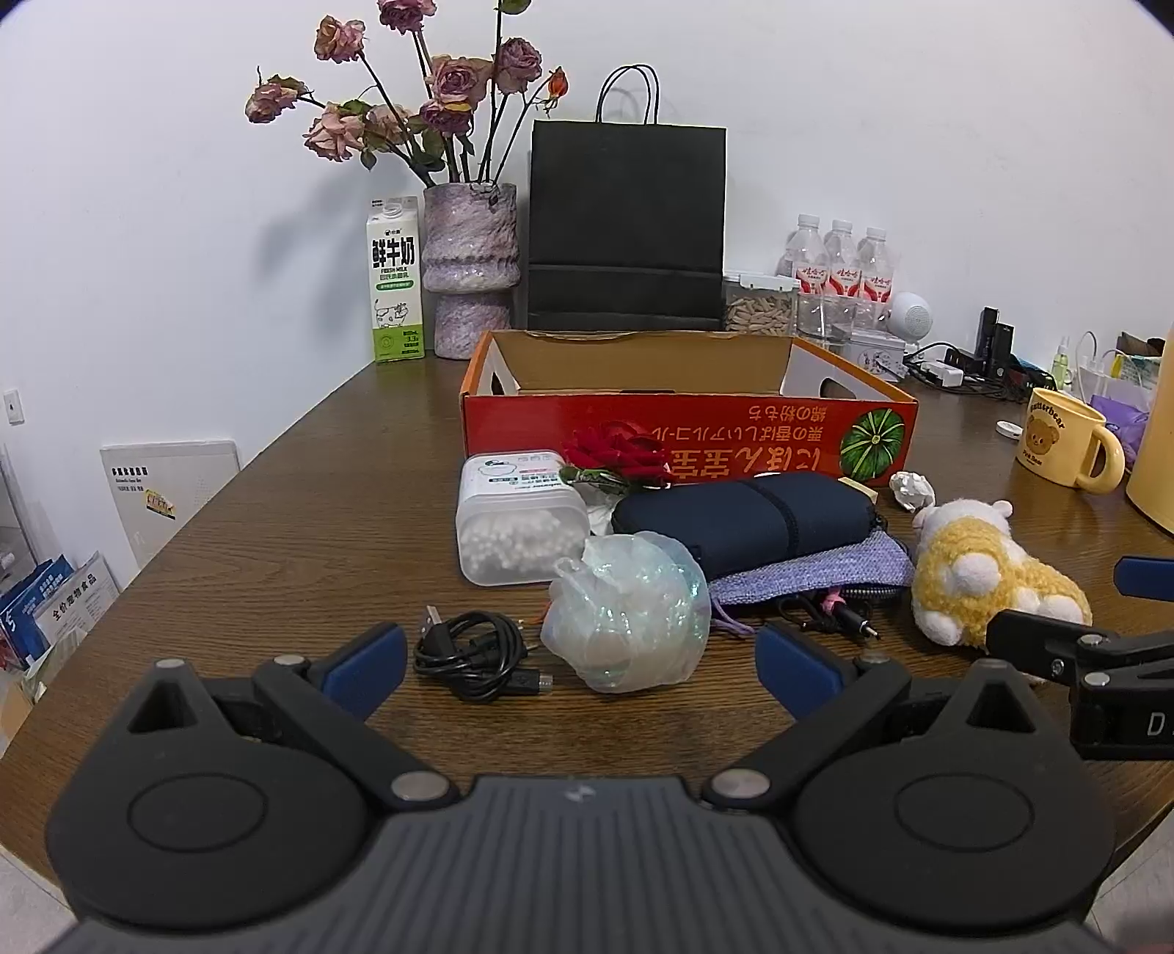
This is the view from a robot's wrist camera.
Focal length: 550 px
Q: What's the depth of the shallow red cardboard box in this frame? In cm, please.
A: 33.5
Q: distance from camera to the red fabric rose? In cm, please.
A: 27.9
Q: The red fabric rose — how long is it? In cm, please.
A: 5.0
